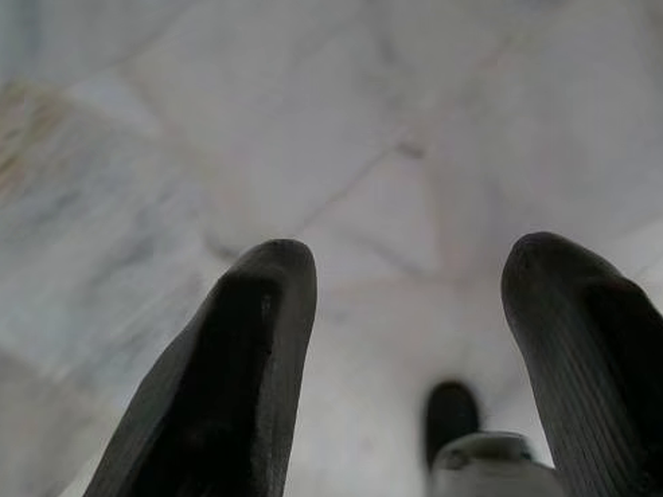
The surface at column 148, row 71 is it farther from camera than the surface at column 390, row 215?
yes
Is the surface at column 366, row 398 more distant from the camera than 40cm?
yes
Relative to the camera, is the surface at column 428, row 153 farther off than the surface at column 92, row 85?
no
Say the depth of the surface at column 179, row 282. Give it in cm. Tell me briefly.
In camera coordinates, the surface at column 179, row 282 has a depth of 72.4cm.
